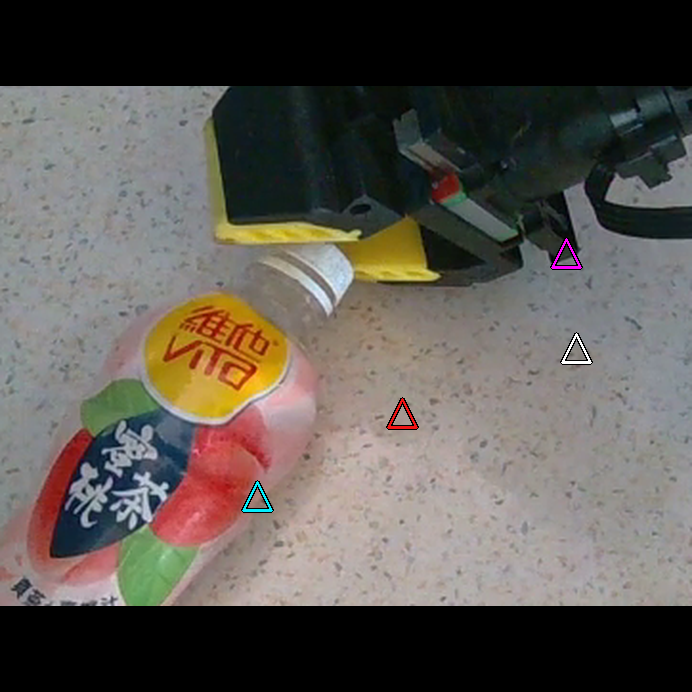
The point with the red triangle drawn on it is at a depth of 278 millimetres.
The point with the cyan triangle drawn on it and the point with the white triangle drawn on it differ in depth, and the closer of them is the point with the cyan triangle drawn on it.
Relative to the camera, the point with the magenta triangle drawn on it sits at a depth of 248 millimetres.
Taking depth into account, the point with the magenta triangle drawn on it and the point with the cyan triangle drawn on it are 128 millimetres apart.
